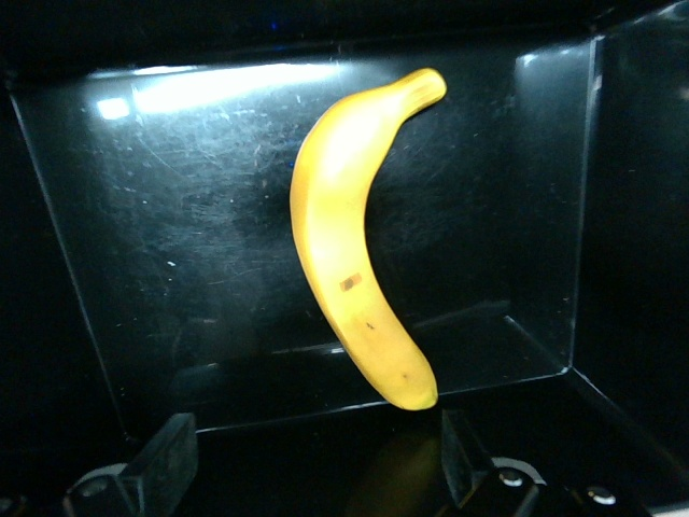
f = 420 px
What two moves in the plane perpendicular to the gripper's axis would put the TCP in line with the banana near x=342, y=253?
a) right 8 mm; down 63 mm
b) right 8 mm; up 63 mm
b
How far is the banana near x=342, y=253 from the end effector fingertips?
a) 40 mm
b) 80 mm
b
